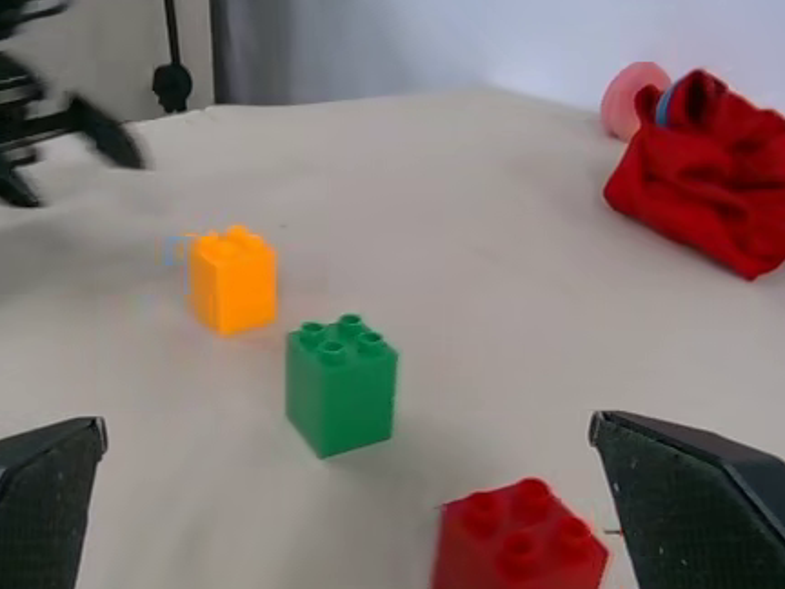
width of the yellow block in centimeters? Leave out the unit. 4.0
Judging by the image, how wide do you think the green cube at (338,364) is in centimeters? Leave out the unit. 4.2
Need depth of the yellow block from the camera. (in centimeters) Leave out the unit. 33.0
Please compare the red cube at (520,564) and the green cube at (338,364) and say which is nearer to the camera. red cube
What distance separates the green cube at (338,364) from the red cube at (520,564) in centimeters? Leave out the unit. 10.5
